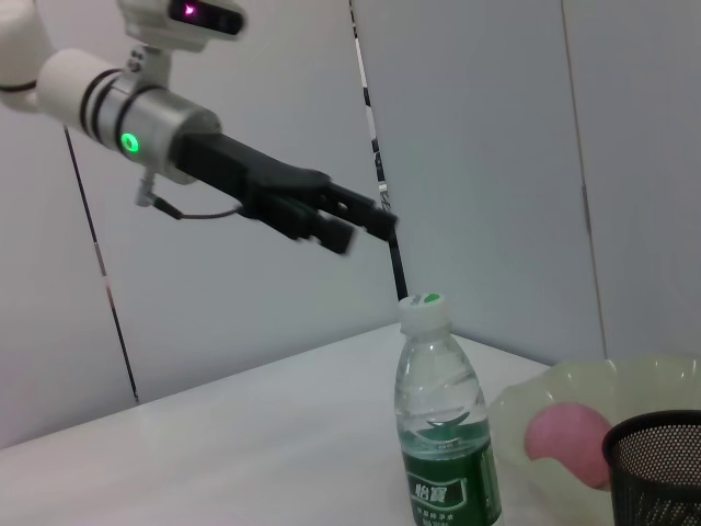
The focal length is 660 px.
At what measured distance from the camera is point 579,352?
27.71 inches

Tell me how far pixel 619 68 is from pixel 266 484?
0.48 meters

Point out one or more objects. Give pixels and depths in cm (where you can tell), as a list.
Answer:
- pink peach (570, 432): 47.8 cm
- clear bottle (445, 427)

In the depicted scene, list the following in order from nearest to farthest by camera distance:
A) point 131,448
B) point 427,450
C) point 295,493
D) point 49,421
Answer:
point 427,450 < point 295,493 < point 131,448 < point 49,421

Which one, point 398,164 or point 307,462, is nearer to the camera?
point 307,462

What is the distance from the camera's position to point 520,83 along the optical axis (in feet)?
2.23

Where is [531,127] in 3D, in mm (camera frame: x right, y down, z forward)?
(178, -140, 683)

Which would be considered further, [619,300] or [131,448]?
[131,448]

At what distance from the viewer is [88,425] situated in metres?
0.83

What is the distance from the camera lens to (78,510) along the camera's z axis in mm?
618

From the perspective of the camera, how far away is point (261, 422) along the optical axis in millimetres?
741

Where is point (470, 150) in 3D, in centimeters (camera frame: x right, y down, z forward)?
(13.3, -13.5, 78.6)

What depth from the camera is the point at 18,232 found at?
81.3cm

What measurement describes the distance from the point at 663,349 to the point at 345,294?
0.49 meters

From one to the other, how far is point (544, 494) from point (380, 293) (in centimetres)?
53.9

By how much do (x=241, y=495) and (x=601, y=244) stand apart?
0.41m

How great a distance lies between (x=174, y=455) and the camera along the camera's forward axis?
696mm

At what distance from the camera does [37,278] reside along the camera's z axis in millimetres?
829
